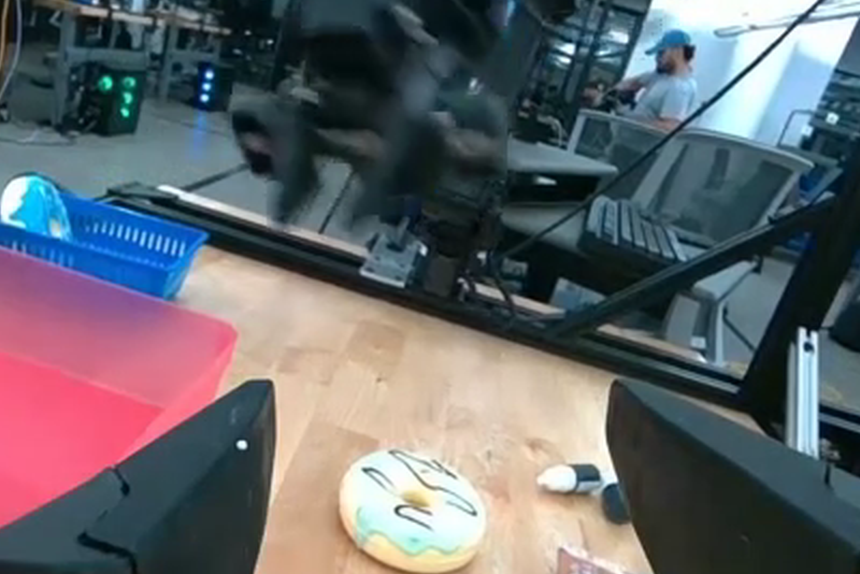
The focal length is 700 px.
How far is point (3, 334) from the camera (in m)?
0.447
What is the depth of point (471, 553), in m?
0.367
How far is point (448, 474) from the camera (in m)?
0.408
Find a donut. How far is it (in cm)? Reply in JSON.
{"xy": [409, 501], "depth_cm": 37.5}
